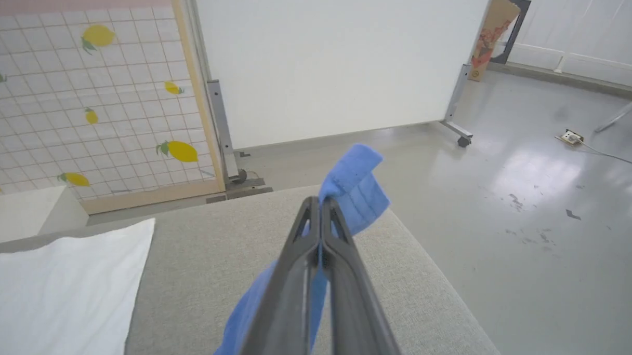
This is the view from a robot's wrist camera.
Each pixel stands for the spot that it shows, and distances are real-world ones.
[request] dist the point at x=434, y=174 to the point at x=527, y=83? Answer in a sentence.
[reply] The straight-line distance between the point at x=434, y=174 and the point at x=527, y=83 is 180.3 cm.
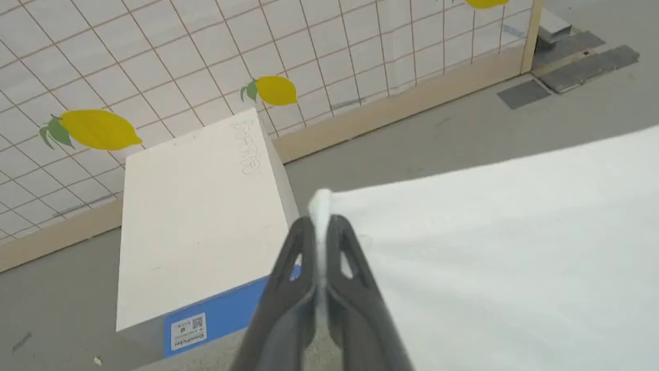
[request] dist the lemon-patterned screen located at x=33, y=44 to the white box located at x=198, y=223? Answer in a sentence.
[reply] The straight-line distance between the lemon-patterned screen located at x=33, y=44 and the white box located at x=198, y=223 is 29.4 cm.
